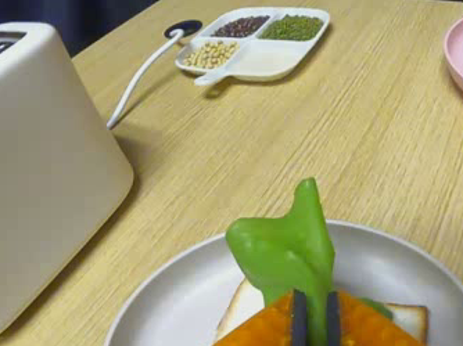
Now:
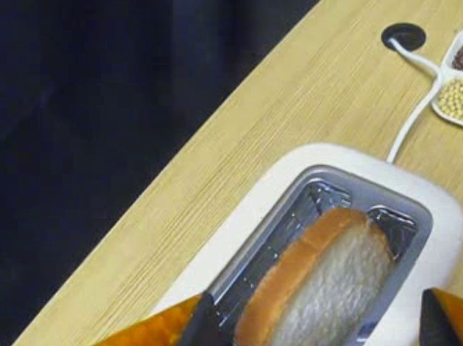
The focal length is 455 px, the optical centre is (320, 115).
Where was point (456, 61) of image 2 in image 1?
[214, 33]
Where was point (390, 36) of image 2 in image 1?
[172, 30]
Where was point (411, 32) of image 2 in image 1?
[191, 25]
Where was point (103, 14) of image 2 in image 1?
out of view
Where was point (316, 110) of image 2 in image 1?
[94, 84]
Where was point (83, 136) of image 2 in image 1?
out of view
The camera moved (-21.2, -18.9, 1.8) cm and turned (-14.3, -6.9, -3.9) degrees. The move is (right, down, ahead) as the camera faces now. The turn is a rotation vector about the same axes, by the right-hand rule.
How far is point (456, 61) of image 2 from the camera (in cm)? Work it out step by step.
In image 1: (214, 33)
Lens distortion: too large to triangulate
Depth by eye ~ 50.3 cm
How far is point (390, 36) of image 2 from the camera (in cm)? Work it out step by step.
In image 1: (172, 30)
Lens distortion: too large to triangulate
Depth by eye ~ 56.4 cm
